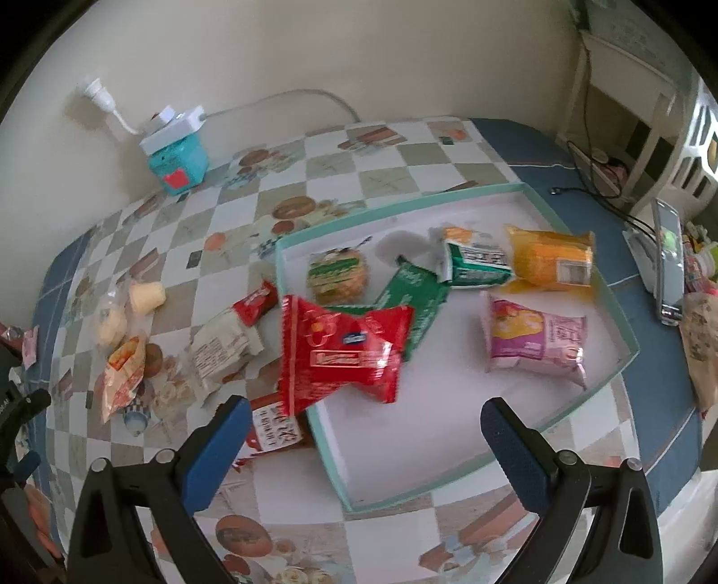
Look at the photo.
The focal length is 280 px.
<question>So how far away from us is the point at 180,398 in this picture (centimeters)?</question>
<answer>21.2 centimeters.</answer>
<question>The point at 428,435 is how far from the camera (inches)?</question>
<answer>7.4 inches.</answer>
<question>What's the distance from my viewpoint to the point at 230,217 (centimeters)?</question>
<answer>31.0 centimeters.</answer>
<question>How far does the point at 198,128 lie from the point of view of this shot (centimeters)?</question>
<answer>28.1 centimeters.</answer>
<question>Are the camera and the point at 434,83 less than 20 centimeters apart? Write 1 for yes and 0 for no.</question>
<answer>0</answer>
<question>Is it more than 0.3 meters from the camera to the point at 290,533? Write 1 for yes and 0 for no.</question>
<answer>0</answer>
